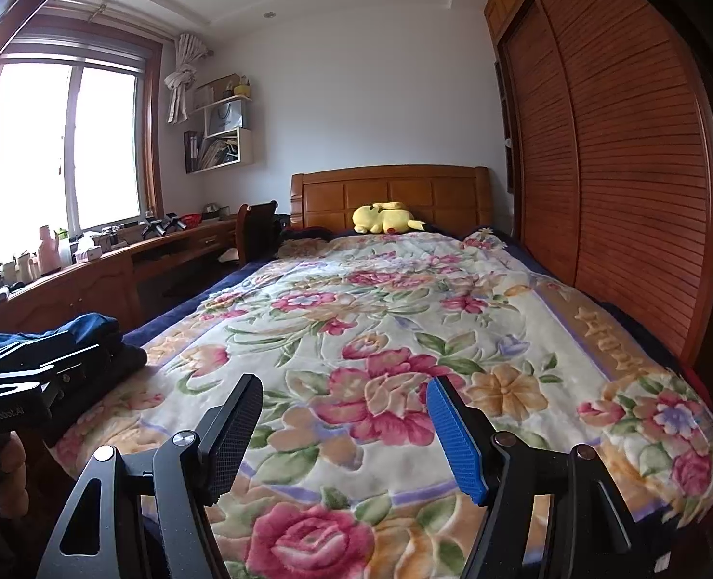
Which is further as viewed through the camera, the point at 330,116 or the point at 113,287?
the point at 330,116

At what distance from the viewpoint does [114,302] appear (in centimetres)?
97.2

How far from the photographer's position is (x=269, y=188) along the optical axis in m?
1.956

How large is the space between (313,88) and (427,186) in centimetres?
100.5

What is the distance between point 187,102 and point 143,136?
0.481m

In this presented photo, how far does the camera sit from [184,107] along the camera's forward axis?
1544mm

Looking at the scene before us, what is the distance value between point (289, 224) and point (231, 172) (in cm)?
62.8

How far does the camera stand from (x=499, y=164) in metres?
1.655

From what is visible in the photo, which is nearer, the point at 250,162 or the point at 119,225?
the point at 119,225

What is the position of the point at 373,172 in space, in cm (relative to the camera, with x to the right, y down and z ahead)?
(10.7, -72.8, 178.6)

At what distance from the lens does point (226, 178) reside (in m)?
1.970

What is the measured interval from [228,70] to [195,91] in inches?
11.38

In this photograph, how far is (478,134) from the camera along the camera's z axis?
162.3 cm

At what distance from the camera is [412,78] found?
1582 millimetres

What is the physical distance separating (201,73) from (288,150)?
1.097 metres

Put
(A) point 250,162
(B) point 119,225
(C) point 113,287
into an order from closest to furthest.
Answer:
(C) point 113,287 → (B) point 119,225 → (A) point 250,162

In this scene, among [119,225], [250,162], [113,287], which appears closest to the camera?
[113,287]

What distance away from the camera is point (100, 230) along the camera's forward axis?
1.255m

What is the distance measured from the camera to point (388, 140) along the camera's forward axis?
174.5 centimetres

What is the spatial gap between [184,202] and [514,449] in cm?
230.8

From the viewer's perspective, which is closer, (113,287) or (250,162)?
(113,287)

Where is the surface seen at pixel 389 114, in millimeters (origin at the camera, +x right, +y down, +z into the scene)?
(218, -1111, 1688)

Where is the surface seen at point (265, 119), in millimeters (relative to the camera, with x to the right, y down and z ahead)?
(-613, -1189, 1802)
